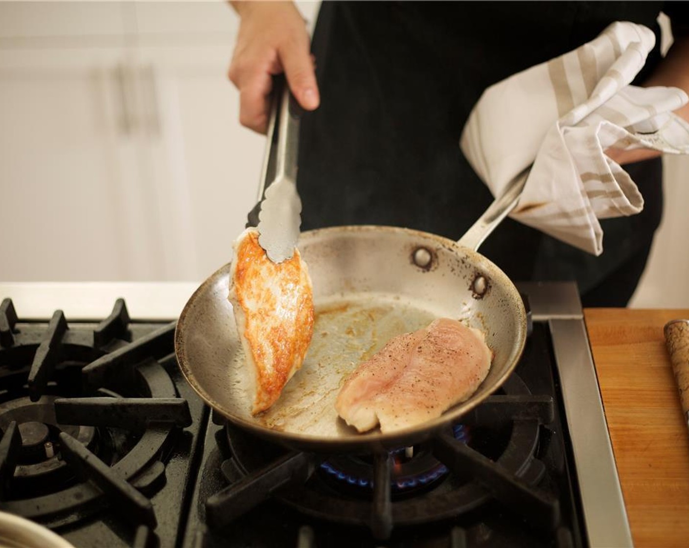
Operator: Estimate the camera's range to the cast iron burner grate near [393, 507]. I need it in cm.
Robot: 76.9 cm
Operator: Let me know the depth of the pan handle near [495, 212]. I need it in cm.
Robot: 97.2 cm
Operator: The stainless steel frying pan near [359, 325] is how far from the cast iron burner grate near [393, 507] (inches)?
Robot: 9.1 in
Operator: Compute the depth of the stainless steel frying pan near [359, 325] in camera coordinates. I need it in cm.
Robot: 97.0 cm
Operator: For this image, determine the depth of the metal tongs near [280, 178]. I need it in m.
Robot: 0.927 m
